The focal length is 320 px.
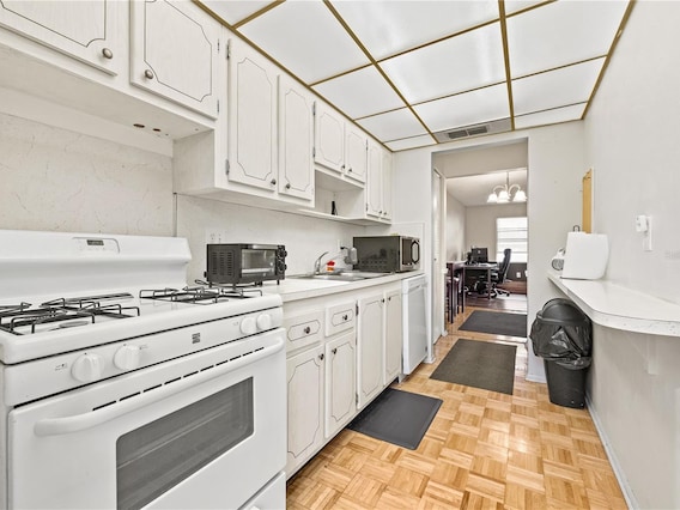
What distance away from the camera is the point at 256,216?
208 centimetres

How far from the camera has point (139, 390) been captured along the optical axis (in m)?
0.75

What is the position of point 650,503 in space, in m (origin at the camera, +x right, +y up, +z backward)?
(1.12, -0.90, -1.21)

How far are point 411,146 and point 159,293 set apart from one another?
2.81m

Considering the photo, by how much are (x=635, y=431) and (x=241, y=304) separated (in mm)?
1687

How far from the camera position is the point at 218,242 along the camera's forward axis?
178cm

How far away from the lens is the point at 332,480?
1547mm

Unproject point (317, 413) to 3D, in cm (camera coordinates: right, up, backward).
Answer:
(-11, -79, -159)

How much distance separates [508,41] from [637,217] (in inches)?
42.8

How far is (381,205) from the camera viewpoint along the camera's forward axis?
3147mm

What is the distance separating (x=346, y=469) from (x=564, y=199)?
2694 millimetres

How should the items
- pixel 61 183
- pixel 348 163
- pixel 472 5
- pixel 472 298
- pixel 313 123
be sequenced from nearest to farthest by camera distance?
pixel 61 183
pixel 472 5
pixel 313 123
pixel 348 163
pixel 472 298

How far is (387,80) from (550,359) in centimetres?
223

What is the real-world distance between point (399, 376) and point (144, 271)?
2.11m

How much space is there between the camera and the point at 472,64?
1.92 m

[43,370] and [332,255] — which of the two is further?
[332,255]

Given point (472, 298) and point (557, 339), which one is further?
point (472, 298)

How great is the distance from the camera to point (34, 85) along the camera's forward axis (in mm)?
1039

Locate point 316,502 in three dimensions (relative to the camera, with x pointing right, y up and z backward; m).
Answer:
(-0.11, -1.09, -1.41)

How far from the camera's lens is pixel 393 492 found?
1475 millimetres

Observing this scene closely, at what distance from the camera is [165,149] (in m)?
1.54

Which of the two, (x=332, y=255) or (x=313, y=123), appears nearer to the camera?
(x=313, y=123)

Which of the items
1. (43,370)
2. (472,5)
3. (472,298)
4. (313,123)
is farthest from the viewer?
(472,298)
